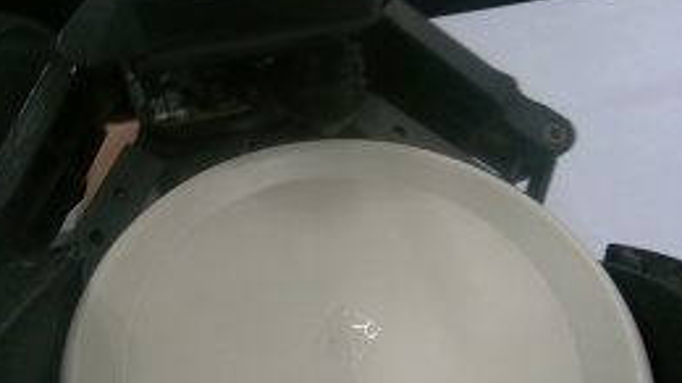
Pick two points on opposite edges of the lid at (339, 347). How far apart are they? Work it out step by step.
Real span ≈ 7.2 cm
Endpoints: (69, 347), (641, 347)
Span in pixels = 641 - 69 = 572 px
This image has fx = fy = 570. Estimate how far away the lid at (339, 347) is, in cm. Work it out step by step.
Depth = focal length × real span / span in pixels = 570 × 7.2 / 572 = 7.2 cm
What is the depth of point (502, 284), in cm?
7.8
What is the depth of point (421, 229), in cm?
8.3
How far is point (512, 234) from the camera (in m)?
0.083
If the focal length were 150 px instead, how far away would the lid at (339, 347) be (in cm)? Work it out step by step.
Depth = focal length × real span / span in pixels = 150 × 7.2 / 572 = 1.9 cm
